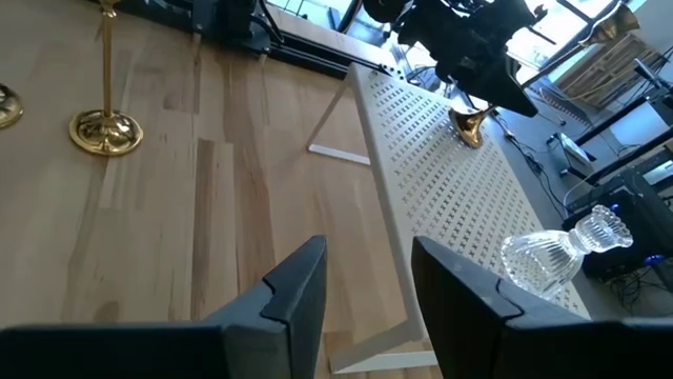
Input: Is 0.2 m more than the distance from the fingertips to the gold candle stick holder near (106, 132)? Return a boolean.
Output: false
